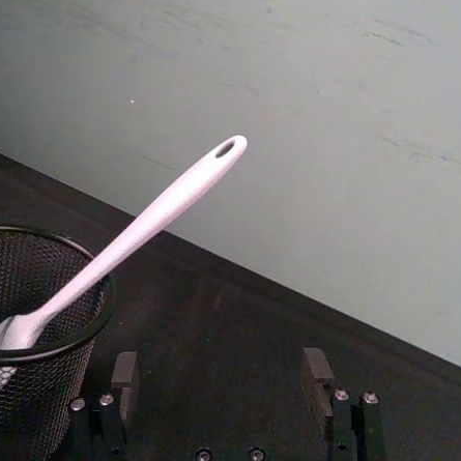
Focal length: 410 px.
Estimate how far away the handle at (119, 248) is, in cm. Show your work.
Real size ≈ 13.4 cm
Endpoints: (35, 323), (245, 138)
Size in the image = √((245 − 35)² + (323 − 138)²) = 280 px
Distance = focal length × real size ÷ size in the image = 410 × 13.4 ÷ 280 = 19.6 cm
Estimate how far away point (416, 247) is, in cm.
67.3
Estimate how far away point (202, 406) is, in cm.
27.9
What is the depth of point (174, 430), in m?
0.26
